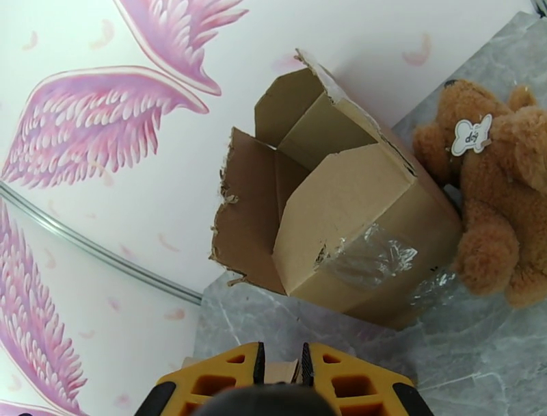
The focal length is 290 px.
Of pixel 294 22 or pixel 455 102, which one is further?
pixel 294 22

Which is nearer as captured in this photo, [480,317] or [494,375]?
[494,375]

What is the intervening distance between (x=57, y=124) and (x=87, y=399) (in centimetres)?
69.2

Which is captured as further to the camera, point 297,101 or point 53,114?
point 53,114

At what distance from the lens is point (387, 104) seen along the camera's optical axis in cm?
43.7

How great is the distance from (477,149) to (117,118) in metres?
0.566

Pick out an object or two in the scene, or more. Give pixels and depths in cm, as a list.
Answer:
- open carton (342,225): 19.1 cm

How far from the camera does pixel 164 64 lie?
40.1 centimetres

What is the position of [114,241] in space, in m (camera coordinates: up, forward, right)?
(-0.092, 0.724, -0.484)

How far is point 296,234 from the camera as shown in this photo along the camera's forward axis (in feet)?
0.726

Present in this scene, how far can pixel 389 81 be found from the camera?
40.9 cm

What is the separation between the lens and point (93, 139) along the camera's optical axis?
49.8 cm

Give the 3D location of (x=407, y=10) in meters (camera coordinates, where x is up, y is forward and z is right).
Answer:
(0.300, 0.320, 0.190)

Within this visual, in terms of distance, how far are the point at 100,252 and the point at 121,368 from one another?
35.4 centimetres

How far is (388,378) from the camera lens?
0.062 meters

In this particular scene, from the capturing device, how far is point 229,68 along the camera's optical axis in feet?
1.348

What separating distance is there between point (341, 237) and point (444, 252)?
9.5cm

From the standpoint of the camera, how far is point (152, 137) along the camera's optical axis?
1.646 ft
